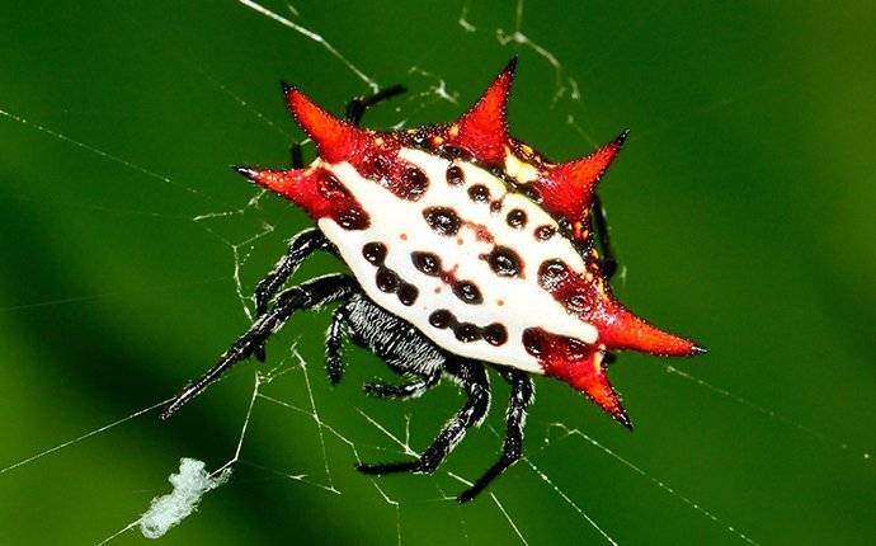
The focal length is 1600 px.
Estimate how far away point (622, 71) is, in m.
0.047
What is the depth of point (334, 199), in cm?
3.9
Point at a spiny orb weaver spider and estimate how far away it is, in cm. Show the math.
Position in the image: (452, 264)
Endpoints: (239, 169), (700, 352)
Size in pixels = sqrt((700 - 239)^2 + (352 - 169)^2) = 496 px
Real size ≈ 1.2 cm
Depth = focal length * real size / size in pixels = 1600 * 1.2 / 496 = 3.9 cm
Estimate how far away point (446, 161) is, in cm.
3.8
